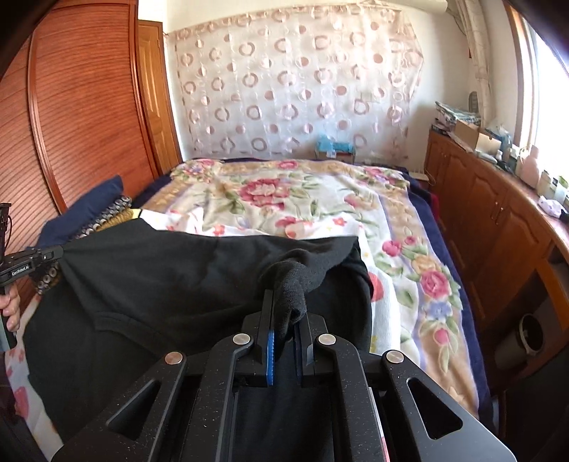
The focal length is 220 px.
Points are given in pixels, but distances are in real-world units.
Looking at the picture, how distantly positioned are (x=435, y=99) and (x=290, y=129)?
1380 mm

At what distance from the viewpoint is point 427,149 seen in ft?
5.080

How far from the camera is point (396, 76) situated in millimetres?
1244

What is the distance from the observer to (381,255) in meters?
0.666

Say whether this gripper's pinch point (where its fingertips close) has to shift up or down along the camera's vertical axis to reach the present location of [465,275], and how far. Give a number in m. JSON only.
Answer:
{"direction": "down", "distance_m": 0.161}

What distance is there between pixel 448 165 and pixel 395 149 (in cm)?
54.4

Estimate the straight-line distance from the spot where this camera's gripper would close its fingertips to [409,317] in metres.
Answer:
0.508

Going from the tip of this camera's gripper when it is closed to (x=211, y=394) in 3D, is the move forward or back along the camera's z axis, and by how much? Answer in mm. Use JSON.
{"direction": "back", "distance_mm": 82}

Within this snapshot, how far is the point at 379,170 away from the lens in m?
1.184

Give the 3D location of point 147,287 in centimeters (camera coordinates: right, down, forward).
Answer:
(-16.0, 5.1, 22.1)

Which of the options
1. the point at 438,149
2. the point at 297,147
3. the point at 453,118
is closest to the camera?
the point at 453,118

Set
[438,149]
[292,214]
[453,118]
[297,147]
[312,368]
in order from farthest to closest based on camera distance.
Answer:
1. [297,147]
2. [438,149]
3. [453,118]
4. [292,214]
5. [312,368]

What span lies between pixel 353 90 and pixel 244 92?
943 mm

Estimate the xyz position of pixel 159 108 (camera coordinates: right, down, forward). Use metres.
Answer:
(-1.223, -1.332, 1.630)

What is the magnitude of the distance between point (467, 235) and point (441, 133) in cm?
92.5

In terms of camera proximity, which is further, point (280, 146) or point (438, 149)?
point (280, 146)

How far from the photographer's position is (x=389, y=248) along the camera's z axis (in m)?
0.689

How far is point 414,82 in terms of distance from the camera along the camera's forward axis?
1.230 meters

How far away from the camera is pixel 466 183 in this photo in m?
1.021

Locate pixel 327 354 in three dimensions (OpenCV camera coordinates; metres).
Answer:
(0.015, 0.038, 0.067)

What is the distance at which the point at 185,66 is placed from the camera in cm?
146.9

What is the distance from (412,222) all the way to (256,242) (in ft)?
2.516

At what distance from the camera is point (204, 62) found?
1.438 meters

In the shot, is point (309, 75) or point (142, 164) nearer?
point (142, 164)

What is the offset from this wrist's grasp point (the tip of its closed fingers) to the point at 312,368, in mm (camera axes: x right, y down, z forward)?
(8, 4, -66)

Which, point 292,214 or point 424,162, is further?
point 424,162

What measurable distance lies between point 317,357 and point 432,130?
6.964 ft
